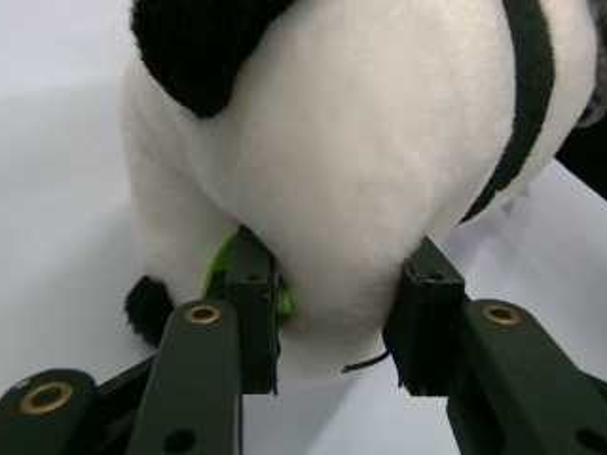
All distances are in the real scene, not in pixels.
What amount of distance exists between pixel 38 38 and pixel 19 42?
11mm

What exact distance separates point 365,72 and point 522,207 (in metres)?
0.308

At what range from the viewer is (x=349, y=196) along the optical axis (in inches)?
3.10

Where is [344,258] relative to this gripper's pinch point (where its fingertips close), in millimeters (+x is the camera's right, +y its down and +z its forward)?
(2, -1, -30)

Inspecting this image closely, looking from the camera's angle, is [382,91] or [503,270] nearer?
[382,91]

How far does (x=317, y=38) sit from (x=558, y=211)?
370 millimetres

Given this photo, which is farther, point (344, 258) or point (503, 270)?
point (503, 270)

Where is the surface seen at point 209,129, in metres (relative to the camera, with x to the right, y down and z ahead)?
(-0.019, -0.020, 0.082)

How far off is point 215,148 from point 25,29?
20.3 cm

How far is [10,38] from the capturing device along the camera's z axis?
20.5 centimetres

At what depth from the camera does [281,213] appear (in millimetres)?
83

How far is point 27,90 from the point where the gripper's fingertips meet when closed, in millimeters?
176

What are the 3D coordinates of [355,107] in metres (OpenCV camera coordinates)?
(0.012, -0.027, 0.093)

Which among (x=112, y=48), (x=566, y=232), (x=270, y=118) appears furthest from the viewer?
(x=566, y=232)

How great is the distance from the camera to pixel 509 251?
298 millimetres

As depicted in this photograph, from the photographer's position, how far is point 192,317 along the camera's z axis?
0.069 metres

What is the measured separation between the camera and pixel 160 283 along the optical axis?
14.6 centimetres

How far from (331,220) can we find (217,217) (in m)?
0.035

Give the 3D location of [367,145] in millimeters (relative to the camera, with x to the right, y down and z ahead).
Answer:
(12, -16, 78)

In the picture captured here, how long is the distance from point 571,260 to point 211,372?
361 mm

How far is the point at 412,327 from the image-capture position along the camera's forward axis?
0.079 m

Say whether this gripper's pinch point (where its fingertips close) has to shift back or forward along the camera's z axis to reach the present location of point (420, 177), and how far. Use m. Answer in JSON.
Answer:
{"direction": "back", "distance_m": 0.030}

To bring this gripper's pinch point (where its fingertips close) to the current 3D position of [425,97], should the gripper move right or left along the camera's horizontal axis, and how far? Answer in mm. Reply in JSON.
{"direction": "right", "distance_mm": 23}

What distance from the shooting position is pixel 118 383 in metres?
0.063

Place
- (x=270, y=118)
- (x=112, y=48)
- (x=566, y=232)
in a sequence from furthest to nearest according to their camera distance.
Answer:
(x=566, y=232) > (x=112, y=48) > (x=270, y=118)

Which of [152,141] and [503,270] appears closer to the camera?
[152,141]

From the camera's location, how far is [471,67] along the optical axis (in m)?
0.103
